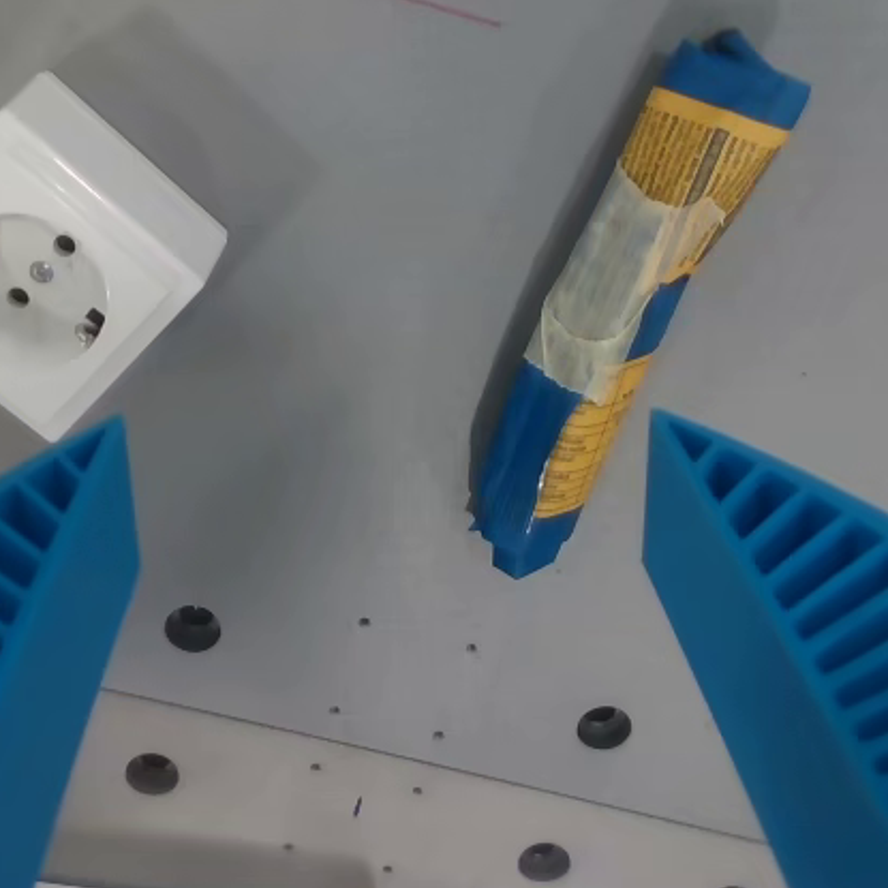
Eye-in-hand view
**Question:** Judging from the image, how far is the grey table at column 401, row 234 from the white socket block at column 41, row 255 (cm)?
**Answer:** about 9.6 cm

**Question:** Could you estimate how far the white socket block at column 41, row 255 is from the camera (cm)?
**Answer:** about 32.2 cm

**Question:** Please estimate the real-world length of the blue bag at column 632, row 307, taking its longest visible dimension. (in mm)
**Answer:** about 145 mm

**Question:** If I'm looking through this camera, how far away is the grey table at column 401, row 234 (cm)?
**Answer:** about 35.5 cm

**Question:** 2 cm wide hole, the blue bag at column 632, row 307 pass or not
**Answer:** nope

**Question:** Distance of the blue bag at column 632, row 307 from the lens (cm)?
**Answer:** about 32.9 cm

